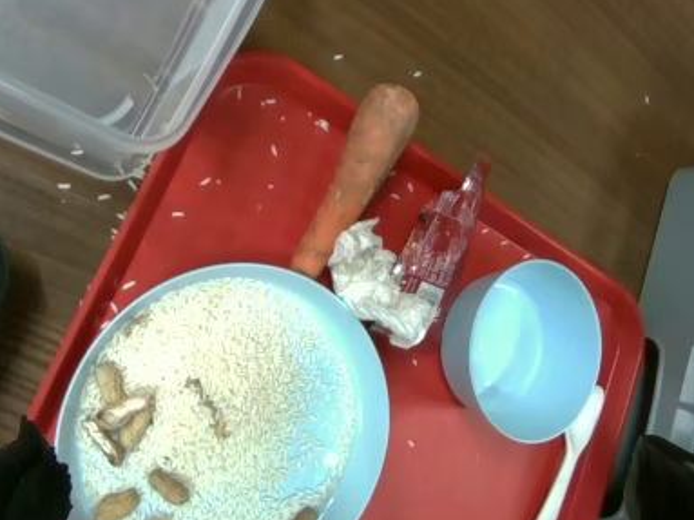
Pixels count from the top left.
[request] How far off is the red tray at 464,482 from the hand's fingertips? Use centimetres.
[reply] 34.7
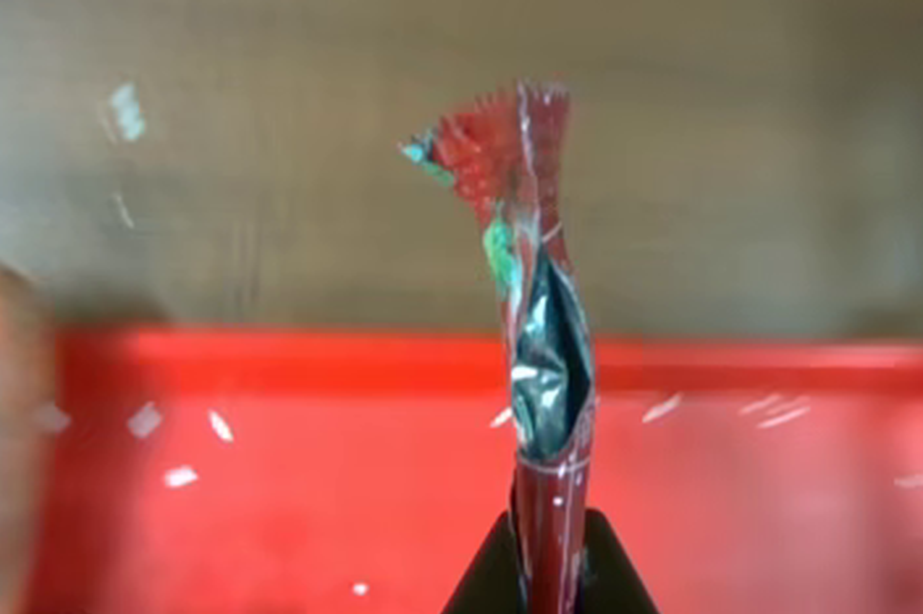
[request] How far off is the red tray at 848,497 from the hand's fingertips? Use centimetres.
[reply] 18.7
